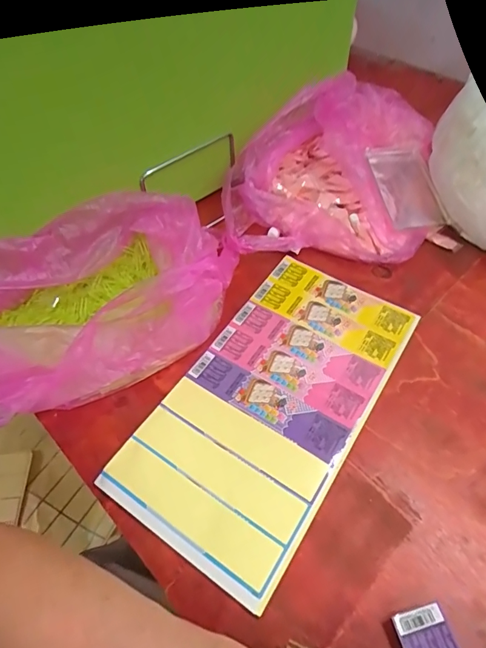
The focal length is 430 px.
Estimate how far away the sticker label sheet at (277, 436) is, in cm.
43.2
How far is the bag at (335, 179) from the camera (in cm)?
58.4
